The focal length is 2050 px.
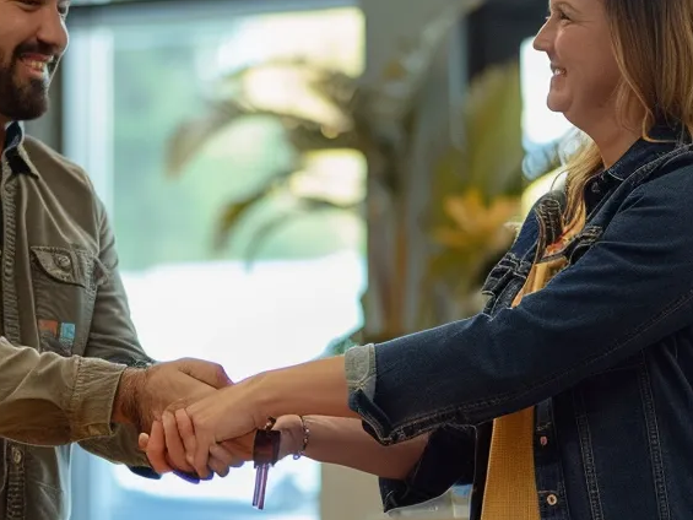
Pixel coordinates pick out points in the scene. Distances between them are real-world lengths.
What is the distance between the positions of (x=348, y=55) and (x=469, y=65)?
0.44m

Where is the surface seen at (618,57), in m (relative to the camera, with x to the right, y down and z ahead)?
(0.26, -0.19, 2.00)

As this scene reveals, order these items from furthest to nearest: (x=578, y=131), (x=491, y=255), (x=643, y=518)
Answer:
1. (x=491, y=255)
2. (x=578, y=131)
3. (x=643, y=518)

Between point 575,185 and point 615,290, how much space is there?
0.27m

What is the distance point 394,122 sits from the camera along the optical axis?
605 centimetres

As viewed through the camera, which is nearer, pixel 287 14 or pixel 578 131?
pixel 578 131

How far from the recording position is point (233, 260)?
6.83 m

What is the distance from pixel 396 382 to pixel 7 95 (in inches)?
33.1

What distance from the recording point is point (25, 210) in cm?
254

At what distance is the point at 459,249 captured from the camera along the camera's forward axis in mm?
5762

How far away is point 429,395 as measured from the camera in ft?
6.31

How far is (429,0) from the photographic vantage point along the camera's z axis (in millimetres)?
6302

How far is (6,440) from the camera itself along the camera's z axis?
2.39 metres

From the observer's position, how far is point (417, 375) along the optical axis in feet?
6.34

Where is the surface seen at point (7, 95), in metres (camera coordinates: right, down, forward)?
(-0.43, -0.21, 2.56)

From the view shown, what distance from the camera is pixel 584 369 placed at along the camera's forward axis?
6.18 feet

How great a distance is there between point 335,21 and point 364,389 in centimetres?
486

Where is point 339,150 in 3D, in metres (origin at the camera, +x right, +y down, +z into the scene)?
(-0.02, -0.32, 6.06)

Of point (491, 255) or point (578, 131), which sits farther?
point (491, 255)

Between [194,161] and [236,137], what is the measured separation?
0.60 ft

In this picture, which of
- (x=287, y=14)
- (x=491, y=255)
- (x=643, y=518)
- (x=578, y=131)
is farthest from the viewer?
(x=287, y=14)

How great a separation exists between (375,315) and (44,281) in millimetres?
3466

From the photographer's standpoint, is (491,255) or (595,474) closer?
(595,474)
